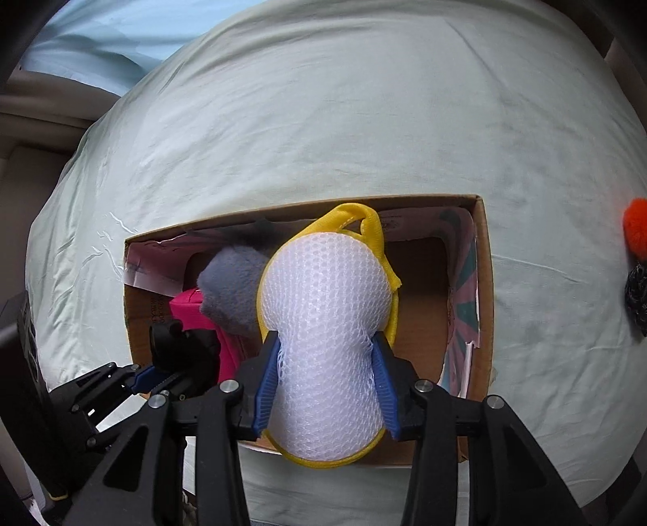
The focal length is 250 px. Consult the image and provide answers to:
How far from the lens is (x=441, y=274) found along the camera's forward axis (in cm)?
19.2

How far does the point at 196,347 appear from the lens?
0.465 ft

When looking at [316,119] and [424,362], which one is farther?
[316,119]

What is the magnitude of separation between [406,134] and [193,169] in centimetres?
26.8

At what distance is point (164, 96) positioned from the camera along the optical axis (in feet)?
1.066

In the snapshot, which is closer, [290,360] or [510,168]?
[290,360]

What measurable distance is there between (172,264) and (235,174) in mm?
126

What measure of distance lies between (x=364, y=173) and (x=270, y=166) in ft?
0.333

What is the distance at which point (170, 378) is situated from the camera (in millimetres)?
126

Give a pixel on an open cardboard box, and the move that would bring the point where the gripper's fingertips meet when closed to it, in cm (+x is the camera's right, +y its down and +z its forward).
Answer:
[483, 283], offset (8.0, -3.2, -2.2)

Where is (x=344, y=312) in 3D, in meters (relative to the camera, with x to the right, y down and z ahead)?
(0.009, 0.015, 0.103)

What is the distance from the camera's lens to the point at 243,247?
0.173 meters

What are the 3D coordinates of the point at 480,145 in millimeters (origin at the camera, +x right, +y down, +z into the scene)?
(149, -123, 178)

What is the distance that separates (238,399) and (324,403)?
1.31 inches

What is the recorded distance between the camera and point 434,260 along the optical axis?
0.193m

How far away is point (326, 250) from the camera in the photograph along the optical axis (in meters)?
0.116

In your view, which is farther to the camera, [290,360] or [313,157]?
[313,157]

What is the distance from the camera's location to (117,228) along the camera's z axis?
13.85 inches
